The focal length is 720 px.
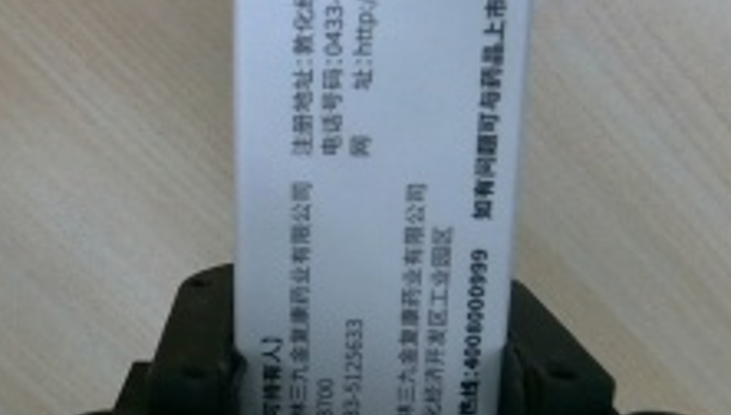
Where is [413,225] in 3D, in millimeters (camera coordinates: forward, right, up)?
(76, 5, -2)

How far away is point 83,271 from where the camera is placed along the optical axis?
0.553 feet

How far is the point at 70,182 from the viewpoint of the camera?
0.544 ft

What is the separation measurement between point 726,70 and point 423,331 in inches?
5.25

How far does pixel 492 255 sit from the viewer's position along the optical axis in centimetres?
7.8

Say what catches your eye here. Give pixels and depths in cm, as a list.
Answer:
- small white-and-green printed cardboard carton [373,192]: 7.5 cm

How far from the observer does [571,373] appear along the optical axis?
76 millimetres

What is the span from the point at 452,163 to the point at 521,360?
0.90 inches

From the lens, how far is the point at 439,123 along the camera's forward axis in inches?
2.89

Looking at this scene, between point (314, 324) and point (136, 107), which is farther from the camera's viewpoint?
point (136, 107)

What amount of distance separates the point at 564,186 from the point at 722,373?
64mm

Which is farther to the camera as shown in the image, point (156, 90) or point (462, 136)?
point (156, 90)

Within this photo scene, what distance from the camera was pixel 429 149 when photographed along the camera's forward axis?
0.074 meters

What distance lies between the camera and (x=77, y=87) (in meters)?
0.163

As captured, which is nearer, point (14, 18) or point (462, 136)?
point (462, 136)

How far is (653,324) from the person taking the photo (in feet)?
0.606

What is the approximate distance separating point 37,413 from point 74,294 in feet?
0.110

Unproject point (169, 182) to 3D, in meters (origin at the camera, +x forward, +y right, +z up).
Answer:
(0.168, -0.047, 0.006)
